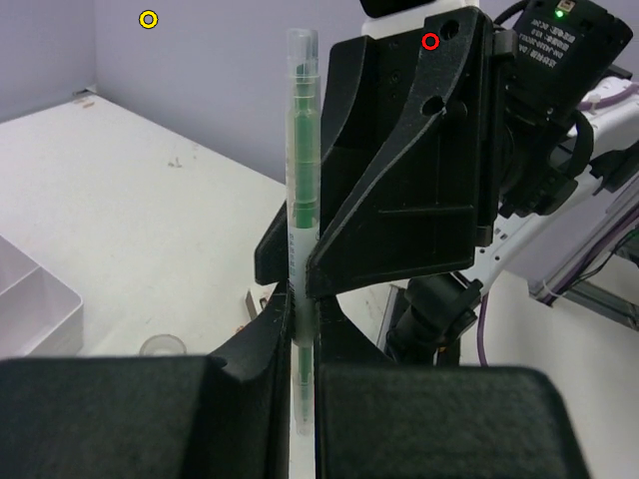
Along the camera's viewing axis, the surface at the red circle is 6 inches out.
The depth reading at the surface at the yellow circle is 29 inches.
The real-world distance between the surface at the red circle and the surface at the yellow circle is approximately 30 inches.
